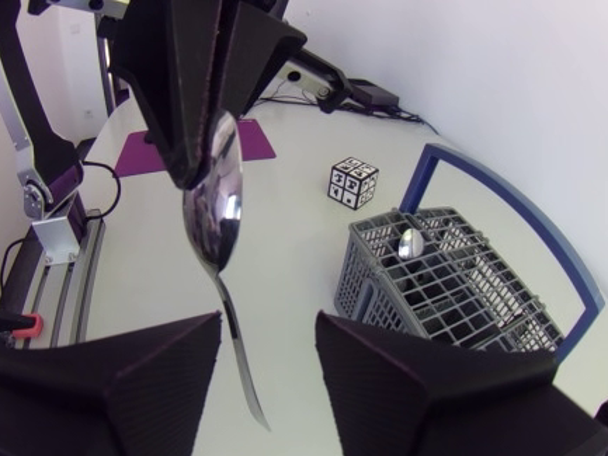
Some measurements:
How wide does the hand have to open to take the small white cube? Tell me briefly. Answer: Something like 0.084 m.
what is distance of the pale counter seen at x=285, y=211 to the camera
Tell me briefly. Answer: It's about 0.518 m away.
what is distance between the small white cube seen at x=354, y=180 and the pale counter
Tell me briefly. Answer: approx 0.123 m
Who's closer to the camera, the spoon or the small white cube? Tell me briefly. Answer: Going with the spoon.
